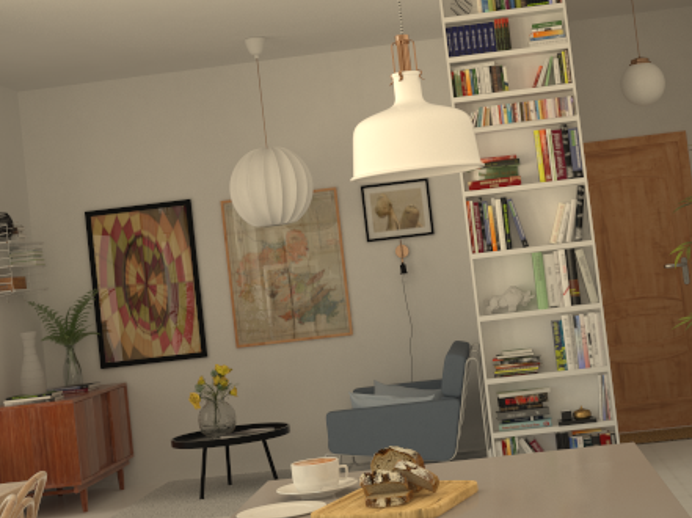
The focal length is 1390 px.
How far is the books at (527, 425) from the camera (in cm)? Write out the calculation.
Endpoints: (498, 426), (550, 423)
Physical span ≈ 30.2 cm
Span in pixels = √((550 - 498)² + (426 - 423)²) = 52 px
Distance = focal length × physical span / span in pixels = 1390 × 30.2 / 52 = 807.3 cm
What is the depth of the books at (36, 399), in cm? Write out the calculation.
Endpoints: (3, 403), (63, 394)
Physical span ≈ 38.3 cm
Span in pixels = √((63 - 3)² + (403 - 394)²) = 61 px
Distance = focal length × physical span / span in pixels = 1390 × 38.3 / 61 = 872.7 cm
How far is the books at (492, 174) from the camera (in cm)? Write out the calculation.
Endpoints: (465, 177), (519, 172)
Physical span ≈ 31.1 cm
Span in pixels = √((519 - 465)² + (177 - 172)²) = 54 px
Distance = focal length × physical span / span in pixels = 1390 × 31.1 / 54 = 800.5 cm
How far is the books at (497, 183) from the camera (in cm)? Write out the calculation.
Endpoints: (466, 186), (521, 180)
Physical span ≈ 32.1 cm
Span in pixels = √((521 - 466)² + (186 - 180)²) = 55 px
Distance = focal length × physical span / span in pixels = 1390 × 32.1 / 55 = 811.3 cm
